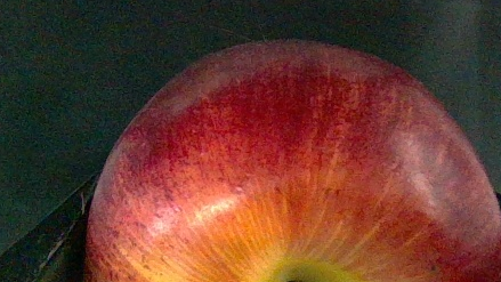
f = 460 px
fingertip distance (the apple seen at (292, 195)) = 4.0 centimetres
